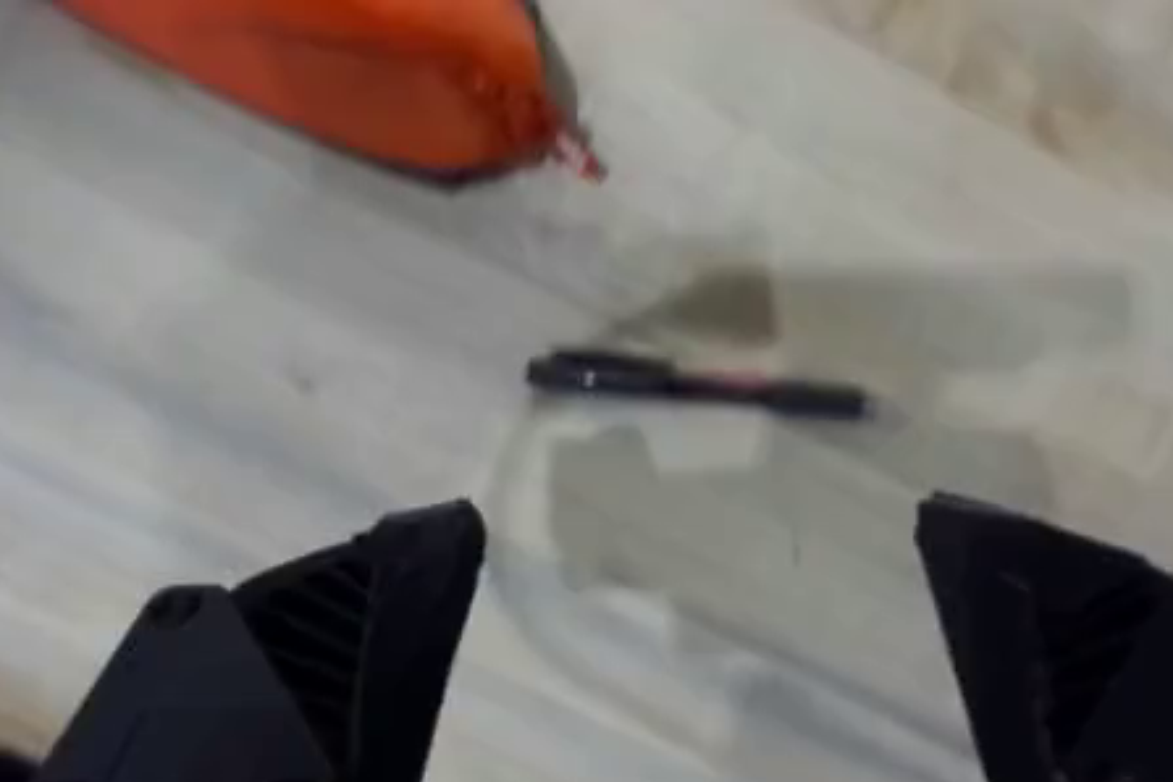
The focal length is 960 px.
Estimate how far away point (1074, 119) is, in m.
0.353
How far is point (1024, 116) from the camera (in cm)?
35.3
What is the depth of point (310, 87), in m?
0.300
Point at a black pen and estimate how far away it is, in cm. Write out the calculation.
Location: (586, 371)
Endpoints: (528, 366), (870, 399)
Apparent size = √((870 − 528)² + (399 − 366)²) = 344 px
Physical size ≈ 12.8 cm
Depth = focal length × physical size / apparent size = 960 × 12.8 / 344 = 35.7 cm
